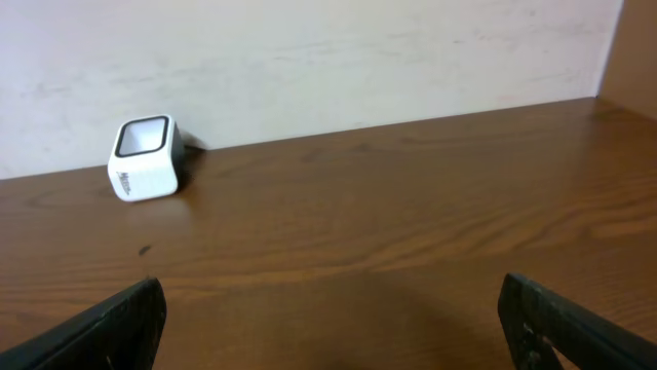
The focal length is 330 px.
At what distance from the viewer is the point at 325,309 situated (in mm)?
287

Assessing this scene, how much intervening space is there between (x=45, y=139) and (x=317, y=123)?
0.479 m

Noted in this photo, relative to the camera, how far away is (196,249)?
376 mm

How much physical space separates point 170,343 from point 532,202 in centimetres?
39.4

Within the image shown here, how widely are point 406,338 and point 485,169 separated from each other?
28.4 centimetres

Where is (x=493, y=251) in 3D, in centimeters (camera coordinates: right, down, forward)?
(16.3, 6.6, 32.1)

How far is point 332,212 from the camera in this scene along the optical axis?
40.7 cm

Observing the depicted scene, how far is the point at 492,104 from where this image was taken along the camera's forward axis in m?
0.606

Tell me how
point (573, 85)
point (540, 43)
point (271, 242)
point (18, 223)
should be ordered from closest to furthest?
point (271, 242) → point (18, 223) → point (540, 43) → point (573, 85)

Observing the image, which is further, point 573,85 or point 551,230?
point 573,85

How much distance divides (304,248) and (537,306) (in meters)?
0.291

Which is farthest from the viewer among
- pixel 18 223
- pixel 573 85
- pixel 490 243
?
pixel 573 85

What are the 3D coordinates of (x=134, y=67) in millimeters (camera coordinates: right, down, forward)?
(-305, -186, 530)

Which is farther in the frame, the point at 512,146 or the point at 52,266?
the point at 512,146

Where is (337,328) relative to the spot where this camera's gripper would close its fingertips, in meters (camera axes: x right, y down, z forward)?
(0.010, 0.083, 0.176)

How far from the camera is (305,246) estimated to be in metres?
0.360

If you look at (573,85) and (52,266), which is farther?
(573,85)

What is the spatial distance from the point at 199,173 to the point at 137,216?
119mm

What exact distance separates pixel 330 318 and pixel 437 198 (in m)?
0.205

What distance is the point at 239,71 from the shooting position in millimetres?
545

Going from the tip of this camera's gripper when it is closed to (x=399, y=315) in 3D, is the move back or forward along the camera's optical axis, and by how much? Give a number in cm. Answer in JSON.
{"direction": "forward", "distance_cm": 17.9}

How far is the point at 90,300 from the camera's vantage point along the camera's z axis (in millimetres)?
327

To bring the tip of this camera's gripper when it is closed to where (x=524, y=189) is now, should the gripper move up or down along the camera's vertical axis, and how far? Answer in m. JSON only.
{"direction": "up", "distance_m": 0.028}

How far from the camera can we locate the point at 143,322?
0.086 m

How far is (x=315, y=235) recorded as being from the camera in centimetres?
37.3

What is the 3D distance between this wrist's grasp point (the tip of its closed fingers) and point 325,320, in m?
0.200

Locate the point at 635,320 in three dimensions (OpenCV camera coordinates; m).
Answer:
(0.232, 0.102, 0.247)
